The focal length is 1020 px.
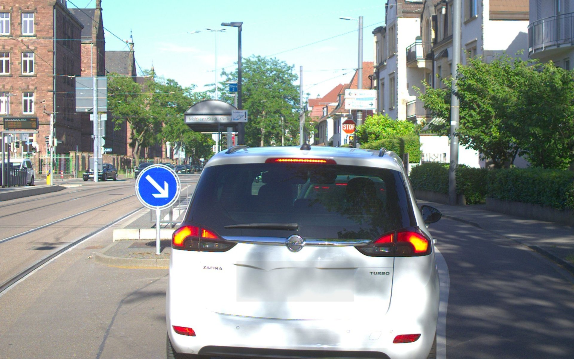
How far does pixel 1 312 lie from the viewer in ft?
34.0

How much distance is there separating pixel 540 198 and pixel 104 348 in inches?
778

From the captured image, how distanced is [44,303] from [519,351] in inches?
200

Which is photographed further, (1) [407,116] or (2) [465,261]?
(1) [407,116]

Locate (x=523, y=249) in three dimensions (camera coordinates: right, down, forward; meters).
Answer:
(4.36, 1.35, 18.78)

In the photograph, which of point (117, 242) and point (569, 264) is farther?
point (117, 242)

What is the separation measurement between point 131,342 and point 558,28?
3288 centimetres

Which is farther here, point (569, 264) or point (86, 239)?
point (86, 239)

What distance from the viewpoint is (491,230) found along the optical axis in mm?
23963

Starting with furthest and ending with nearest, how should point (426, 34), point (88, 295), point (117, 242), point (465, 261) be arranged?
1. point (426, 34)
2. point (117, 242)
3. point (465, 261)
4. point (88, 295)

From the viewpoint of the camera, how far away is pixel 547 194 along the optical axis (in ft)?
84.8

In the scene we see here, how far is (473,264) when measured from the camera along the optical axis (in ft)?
51.7

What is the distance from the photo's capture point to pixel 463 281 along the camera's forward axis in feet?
44.8

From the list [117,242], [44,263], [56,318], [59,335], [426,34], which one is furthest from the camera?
[426,34]

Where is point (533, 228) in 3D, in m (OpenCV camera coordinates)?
(5.80, 1.22, 23.96)

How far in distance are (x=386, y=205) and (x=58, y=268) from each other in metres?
9.22

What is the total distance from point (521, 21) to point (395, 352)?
4545 cm

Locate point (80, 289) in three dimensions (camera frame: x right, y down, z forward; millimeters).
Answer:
(-2454, 1349, 12271)

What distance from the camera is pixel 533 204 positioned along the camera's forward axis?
27.3 meters

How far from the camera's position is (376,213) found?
621cm

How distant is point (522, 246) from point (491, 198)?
48.4ft

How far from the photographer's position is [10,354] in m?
8.12

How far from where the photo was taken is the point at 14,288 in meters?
12.4
